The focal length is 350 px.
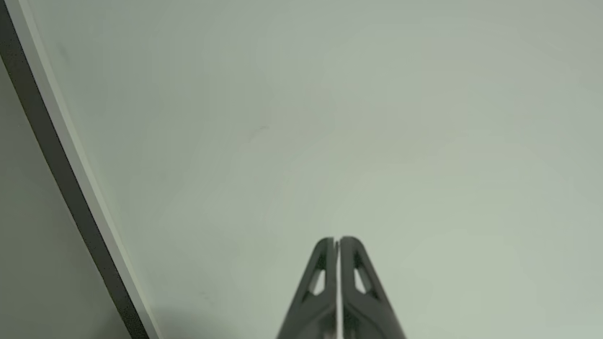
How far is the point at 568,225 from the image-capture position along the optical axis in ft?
1.936

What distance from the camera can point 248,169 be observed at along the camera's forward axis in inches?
24.16

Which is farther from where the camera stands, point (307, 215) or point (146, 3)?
point (307, 215)

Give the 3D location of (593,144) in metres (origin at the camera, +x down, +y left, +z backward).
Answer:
(-0.044, -0.473, -0.534)

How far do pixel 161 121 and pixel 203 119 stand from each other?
0.070m

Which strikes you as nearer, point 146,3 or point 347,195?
point 146,3

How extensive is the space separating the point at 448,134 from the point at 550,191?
0.718 feet

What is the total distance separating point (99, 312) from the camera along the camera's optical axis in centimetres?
70.6

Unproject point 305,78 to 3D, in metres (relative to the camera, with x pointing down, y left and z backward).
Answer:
(-0.135, -0.007, -0.548)

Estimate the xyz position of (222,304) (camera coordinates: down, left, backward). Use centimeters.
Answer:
(29.2, 17.2, -74.4)

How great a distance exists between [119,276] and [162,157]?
0.985 ft

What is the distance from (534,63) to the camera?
0.505 metres

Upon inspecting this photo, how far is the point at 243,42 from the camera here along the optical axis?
1.762 feet

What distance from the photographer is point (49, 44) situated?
56.4 centimetres

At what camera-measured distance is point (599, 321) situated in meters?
0.657

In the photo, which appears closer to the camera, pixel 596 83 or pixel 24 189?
pixel 596 83

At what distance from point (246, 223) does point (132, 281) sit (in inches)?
11.36

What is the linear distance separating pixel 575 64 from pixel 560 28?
60mm

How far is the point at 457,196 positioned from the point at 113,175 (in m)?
0.605

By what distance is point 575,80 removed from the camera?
0.505 meters

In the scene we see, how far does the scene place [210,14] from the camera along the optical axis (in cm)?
52.7
